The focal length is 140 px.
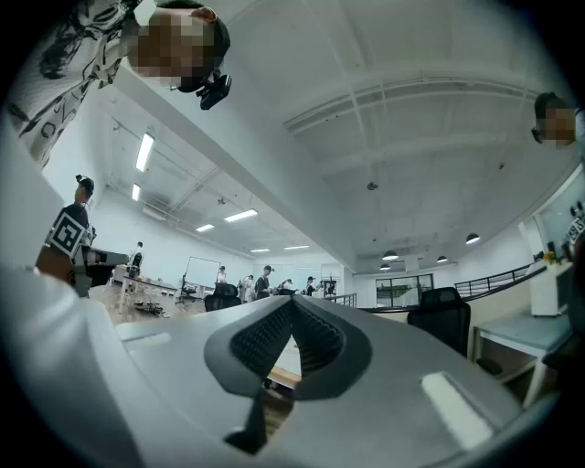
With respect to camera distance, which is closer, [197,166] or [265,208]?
[197,166]

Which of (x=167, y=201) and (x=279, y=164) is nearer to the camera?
(x=279, y=164)

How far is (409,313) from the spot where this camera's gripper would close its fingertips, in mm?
1380

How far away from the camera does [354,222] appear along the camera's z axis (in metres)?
4.753

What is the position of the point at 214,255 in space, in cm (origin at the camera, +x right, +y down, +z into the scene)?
(-370.0, 126.9, 600.5)

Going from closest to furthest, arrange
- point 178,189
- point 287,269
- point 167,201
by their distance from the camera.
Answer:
point 178,189, point 167,201, point 287,269

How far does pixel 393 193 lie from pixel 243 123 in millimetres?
3817

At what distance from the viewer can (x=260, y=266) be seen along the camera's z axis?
678.3 cm

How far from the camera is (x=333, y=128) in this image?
1984 millimetres

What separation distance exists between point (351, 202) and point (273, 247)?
4658 mm

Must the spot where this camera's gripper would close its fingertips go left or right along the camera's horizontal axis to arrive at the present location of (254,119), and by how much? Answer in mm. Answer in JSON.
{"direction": "left", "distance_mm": 438}

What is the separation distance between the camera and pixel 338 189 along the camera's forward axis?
3403mm

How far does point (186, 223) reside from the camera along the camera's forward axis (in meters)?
5.040

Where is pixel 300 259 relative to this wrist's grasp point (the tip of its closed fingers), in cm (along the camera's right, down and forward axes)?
(38.1, 138.4, 633.3)

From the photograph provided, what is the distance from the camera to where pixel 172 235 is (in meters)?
4.595

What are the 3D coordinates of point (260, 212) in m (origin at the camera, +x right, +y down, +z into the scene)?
(-1.109, -0.576, 4.799)

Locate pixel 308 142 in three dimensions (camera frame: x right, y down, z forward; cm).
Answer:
(29.5, -158.5, 228.3)

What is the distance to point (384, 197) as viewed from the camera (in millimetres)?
3424

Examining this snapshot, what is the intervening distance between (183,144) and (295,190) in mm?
2509

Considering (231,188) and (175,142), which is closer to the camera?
(175,142)

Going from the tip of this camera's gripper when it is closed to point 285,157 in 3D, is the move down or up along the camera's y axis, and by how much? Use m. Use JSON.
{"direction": "up", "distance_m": 1.069}

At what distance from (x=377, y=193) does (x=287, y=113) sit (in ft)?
9.719

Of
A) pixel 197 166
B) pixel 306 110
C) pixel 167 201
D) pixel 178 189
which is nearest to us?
pixel 306 110

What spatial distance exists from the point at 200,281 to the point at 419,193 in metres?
7.192

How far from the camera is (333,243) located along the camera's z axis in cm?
336.3

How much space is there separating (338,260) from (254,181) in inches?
151.04

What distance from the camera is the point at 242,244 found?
731.7 cm
